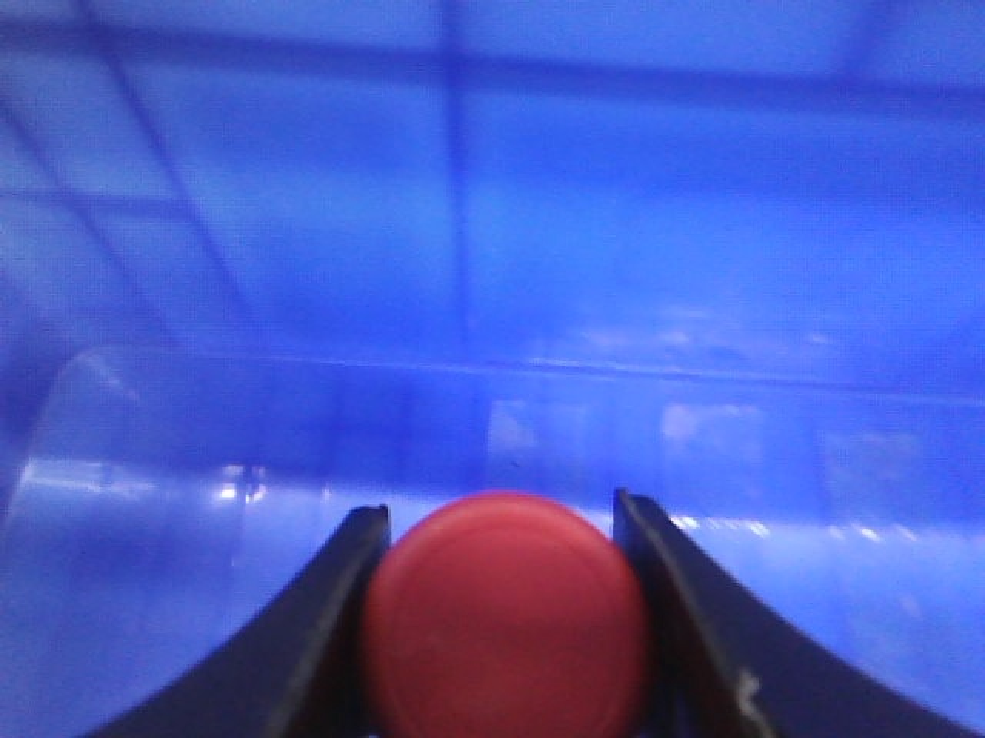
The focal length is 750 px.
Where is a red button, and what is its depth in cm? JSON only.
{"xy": [508, 631], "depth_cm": 8.5}
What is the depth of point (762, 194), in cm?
15.3
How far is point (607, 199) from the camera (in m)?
0.157
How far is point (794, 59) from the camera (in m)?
0.127
